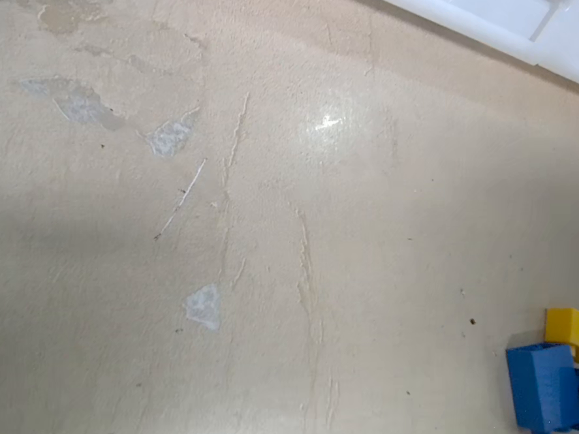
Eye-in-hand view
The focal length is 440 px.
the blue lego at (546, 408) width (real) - 3.5 cm
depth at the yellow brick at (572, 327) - 24.8 cm
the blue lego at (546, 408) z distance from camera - 22.9 cm
